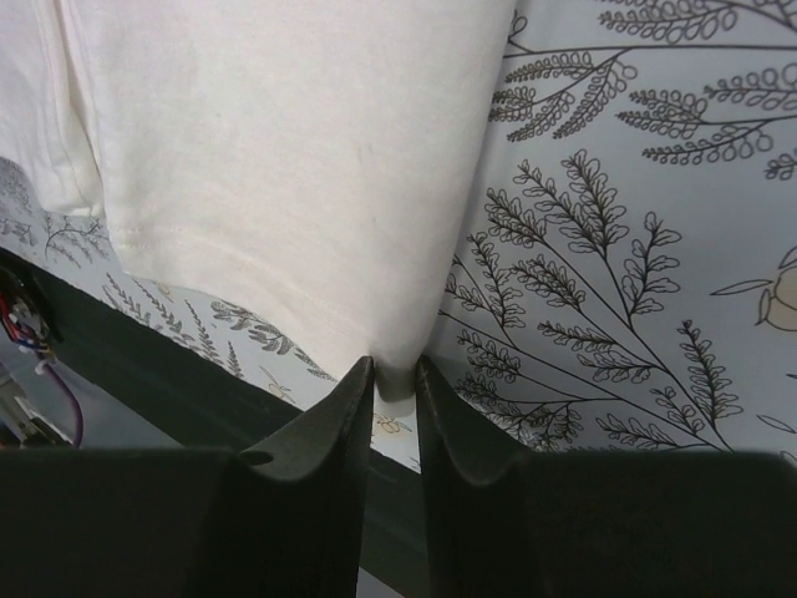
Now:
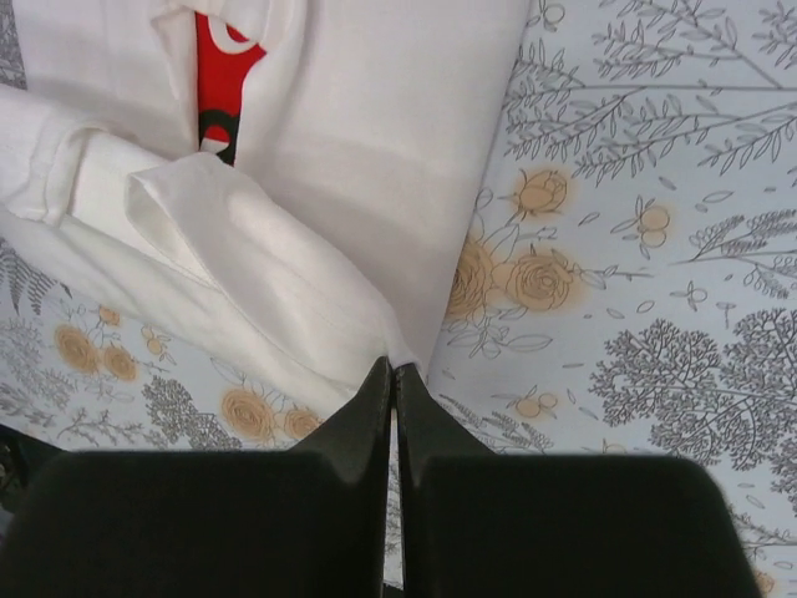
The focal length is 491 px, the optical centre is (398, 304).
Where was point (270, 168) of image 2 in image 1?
out of view
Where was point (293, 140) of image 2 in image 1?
out of view
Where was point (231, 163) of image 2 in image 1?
out of view
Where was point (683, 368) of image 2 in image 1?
out of view
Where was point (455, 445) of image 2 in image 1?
on the gripper
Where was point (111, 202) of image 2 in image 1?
out of view
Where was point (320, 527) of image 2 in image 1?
on the gripper
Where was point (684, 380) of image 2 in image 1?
out of view
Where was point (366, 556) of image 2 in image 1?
on the gripper
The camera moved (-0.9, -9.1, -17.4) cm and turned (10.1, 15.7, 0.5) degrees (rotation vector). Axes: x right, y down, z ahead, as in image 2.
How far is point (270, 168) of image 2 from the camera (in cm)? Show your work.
Match in image 1: out of view, so can't triangulate
Depth ≈ 22.8 cm
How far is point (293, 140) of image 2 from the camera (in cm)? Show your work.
Match in image 1: out of view, so can't triangulate
Depth ≈ 22.0 cm
